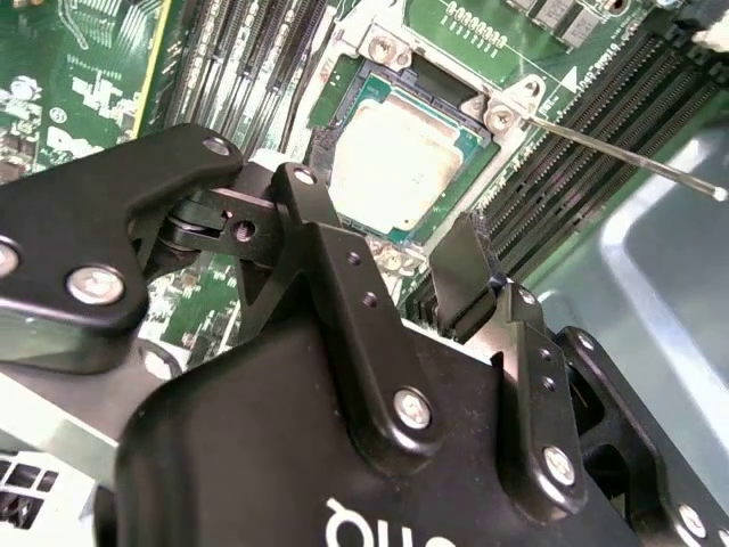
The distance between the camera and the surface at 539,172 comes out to 171 millimeters.
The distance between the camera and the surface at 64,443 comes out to 60 millimeters.
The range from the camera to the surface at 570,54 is 145 millimeters.
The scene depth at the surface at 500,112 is 152 millimeters.
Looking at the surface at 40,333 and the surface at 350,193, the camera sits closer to the surface at 40,333.
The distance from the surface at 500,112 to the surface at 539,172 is 33 millimeters.
